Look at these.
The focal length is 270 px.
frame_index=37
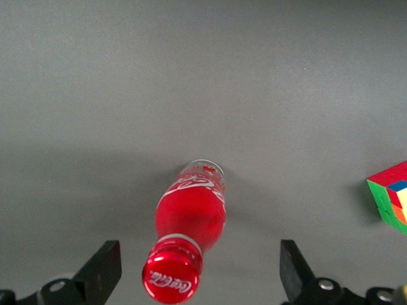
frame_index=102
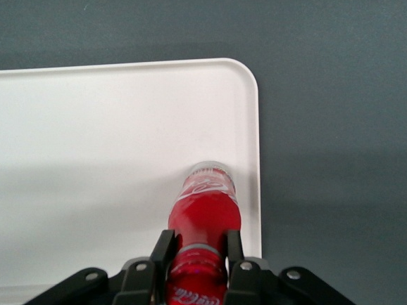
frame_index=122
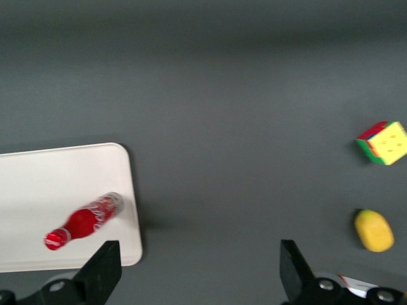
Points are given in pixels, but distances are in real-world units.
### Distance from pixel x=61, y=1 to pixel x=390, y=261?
837 millimetres

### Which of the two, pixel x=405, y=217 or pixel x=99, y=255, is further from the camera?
pixel x=405, y=217

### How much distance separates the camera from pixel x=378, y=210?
522 millimetres

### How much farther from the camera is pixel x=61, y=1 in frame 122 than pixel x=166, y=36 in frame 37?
244 millimetres

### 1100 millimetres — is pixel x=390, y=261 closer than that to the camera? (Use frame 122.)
yes

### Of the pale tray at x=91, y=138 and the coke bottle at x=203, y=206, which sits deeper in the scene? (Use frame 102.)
the pale tray

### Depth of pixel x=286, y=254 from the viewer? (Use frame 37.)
119 millimetres

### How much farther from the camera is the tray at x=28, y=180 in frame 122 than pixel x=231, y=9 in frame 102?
319 millimetres

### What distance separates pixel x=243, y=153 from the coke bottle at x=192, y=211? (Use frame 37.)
146 millimetres

